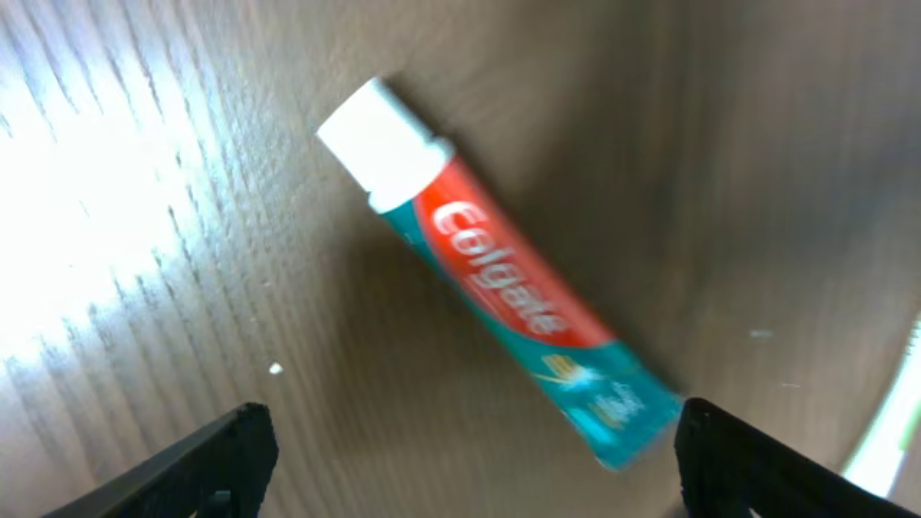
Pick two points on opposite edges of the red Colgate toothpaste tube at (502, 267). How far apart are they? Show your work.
Real size ≈ 2.2 cm
Endpoints: (466, 300), (528, 244)
Size in the image = sqrt((528 - 466)^2 + (300 - 244)^2) = 84 px
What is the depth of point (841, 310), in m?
0.178
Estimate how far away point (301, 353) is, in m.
0.133
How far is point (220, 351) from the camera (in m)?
0.128
